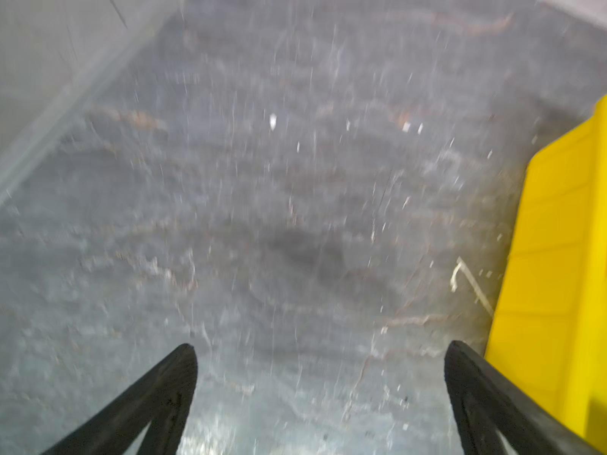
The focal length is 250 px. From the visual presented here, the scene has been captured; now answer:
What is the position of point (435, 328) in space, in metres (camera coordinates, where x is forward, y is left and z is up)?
(0.194, -0.103, -0.074)

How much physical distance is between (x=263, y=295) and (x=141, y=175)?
0.140 m

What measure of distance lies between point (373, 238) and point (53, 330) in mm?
239

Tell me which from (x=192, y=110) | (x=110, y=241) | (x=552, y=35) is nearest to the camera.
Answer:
(x=110, y=241)

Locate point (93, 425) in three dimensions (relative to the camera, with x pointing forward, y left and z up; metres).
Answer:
(0.065, 0.050, -0.044)

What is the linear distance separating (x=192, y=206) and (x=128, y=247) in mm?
54

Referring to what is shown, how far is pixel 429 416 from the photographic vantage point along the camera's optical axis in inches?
7.00

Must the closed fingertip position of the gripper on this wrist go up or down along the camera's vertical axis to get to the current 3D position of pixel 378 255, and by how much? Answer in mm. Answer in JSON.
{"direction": "up", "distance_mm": 27}

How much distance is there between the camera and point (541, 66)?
276 millimetres

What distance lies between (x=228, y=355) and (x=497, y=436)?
161 mm

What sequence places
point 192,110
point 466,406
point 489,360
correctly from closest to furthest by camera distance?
point 466,406
point 489,360
point 192,110

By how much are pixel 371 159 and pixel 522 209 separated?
0.142 metres

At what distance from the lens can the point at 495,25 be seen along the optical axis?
0.291 m

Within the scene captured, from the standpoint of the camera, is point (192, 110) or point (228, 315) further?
point (192, 110)

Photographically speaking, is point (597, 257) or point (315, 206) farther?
point (315, 206)

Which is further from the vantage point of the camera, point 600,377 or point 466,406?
point 600,377

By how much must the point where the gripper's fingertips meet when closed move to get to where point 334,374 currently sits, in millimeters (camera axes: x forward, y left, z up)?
(89, -17, -50)

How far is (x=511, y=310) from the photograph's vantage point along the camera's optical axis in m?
0.179

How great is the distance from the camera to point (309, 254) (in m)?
0.208

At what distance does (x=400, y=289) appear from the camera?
202mm

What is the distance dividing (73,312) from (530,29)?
1.767 feet

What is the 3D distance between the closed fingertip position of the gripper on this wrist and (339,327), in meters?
0.103

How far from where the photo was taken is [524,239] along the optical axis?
0.198 meters

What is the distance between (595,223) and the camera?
0.141 metres

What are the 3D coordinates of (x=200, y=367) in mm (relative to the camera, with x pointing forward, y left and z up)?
(185, 71, -91)

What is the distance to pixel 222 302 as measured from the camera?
0.647ft

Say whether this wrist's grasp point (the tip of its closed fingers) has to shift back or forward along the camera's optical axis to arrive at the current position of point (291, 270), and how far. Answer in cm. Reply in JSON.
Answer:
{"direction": "forward", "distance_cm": 11.0}
